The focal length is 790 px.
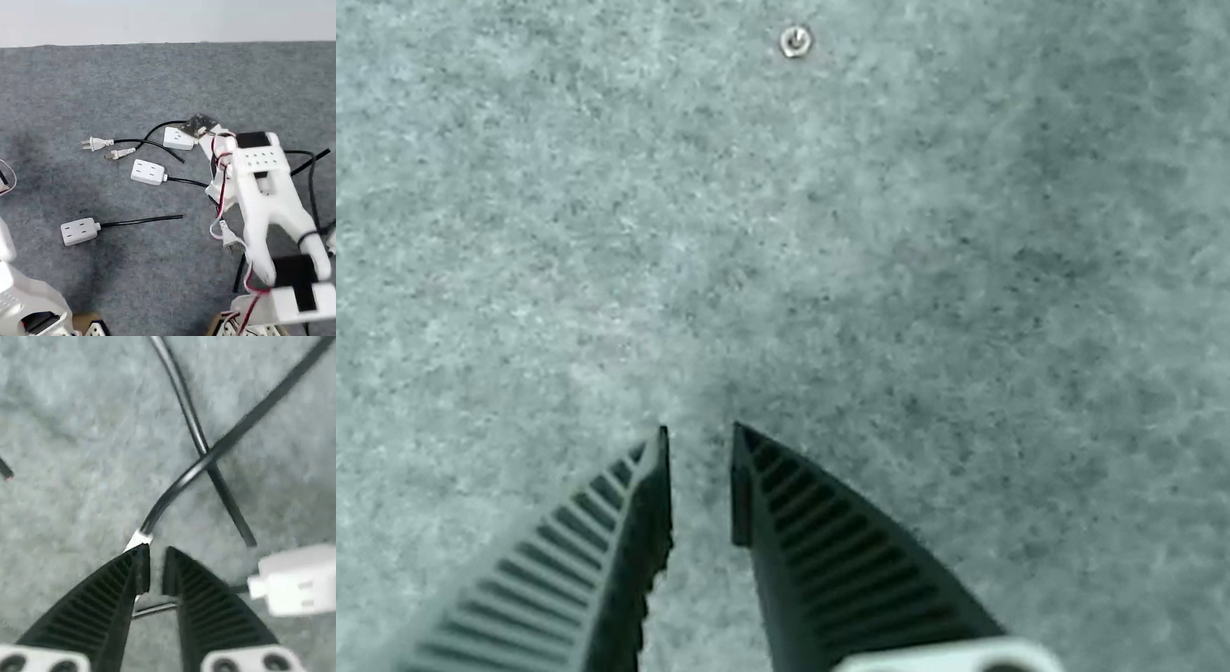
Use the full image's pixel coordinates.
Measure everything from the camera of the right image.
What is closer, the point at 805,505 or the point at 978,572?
the point at 805,505

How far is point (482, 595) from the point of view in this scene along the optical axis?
0.289 ft

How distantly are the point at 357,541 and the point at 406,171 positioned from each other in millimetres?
67

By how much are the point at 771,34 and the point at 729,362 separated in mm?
61

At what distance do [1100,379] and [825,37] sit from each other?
8.2 cm

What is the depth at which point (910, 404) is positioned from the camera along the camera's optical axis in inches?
5.82

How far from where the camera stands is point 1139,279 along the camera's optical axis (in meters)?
0.151

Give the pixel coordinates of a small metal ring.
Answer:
(796, 44)

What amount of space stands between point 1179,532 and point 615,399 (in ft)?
0.356

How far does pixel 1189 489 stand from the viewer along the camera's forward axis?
0.153 meters

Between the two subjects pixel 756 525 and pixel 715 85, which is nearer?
pixel 756 525

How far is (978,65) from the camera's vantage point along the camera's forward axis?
14.8 centimetres

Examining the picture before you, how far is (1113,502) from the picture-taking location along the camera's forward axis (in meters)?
0.152

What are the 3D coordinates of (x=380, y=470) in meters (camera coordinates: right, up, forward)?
(-0.073, -0.024, 0.142)

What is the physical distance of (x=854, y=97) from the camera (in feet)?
0.481

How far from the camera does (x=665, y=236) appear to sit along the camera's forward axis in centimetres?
14.4

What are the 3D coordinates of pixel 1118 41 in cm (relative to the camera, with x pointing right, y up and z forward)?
(6.3, 5.5, 14.9)
